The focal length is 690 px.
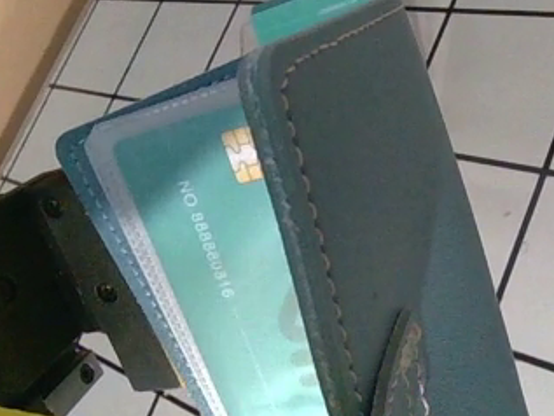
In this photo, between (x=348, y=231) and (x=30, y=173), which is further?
(x=30, y=173)

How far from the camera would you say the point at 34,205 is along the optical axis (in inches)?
7.13

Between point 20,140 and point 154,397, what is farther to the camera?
point 20,140

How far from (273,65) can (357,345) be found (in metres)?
0.04

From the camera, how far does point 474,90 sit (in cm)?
41.2

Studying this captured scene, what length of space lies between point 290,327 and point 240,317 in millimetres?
11

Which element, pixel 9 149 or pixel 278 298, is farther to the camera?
pixel 9 149

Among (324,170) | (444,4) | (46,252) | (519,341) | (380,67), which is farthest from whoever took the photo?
(444,4)

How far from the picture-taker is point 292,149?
0.09 meters

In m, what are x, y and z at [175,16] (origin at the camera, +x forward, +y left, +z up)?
(0.624, 0.087, 0.167)

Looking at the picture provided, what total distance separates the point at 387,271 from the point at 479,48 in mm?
353

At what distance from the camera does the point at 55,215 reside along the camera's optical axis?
0.591ft

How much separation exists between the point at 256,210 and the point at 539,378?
0.799ft

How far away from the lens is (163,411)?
455 mm

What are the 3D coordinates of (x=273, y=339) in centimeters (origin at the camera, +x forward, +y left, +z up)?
(14.4, 0.0, -2.7)

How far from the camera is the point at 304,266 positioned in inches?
3.39

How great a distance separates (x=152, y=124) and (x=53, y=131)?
55.6 cm

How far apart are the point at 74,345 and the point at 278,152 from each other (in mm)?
137

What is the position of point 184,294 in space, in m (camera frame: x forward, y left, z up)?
(0.148, 0.019, -0.018)

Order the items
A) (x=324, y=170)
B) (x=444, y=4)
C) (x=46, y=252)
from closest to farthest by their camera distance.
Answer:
(x=324, y=170)
(x=46, y=252)
(x=444, y=4)

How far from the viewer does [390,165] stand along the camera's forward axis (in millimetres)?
111

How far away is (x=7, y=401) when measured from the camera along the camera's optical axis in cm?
16.7

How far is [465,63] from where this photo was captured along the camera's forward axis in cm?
42.3
